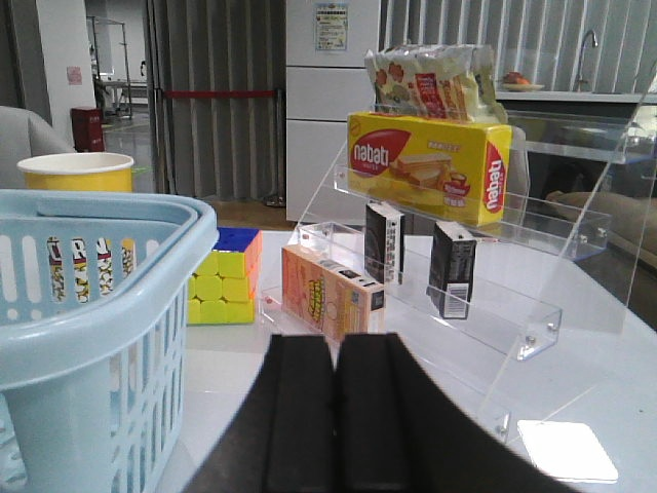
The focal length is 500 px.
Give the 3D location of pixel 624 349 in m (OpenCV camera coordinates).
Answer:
(0.312, 0.122, 0.541)

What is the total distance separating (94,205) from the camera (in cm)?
39.0

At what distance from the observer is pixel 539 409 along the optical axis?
0.45m

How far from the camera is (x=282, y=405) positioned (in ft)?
0.28

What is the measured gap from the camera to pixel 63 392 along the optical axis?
199 millimetres

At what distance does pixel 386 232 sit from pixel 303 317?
154mm

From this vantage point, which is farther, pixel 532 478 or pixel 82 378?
pixel 82 378

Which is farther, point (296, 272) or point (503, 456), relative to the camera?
point (296, 272)

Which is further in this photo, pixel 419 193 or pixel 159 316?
pixel 419 193

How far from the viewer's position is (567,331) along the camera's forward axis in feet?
1.90

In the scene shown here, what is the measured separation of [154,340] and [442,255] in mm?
272

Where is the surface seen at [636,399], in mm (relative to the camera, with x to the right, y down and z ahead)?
(276, 148, 459)

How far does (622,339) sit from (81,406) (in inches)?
21.85

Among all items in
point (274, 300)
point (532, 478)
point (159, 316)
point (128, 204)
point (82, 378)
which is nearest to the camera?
point (532, 478)

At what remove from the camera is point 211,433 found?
1.349 feet

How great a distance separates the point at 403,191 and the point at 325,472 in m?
0.50

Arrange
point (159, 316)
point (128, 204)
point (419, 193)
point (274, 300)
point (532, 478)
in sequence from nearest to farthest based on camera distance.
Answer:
point (532, 478) → point (159, 316) → point (128, 204) → point (419, 193) → point (274, 300)

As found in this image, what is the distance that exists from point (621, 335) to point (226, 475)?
613 millimetres

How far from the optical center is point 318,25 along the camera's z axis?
2.48 meters

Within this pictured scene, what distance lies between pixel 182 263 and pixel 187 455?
0.19m

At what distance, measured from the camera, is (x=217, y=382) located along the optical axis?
0.48 meters

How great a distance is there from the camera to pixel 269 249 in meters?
0.84

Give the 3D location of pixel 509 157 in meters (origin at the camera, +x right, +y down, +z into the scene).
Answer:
(0.175, -0.077, 0.499)
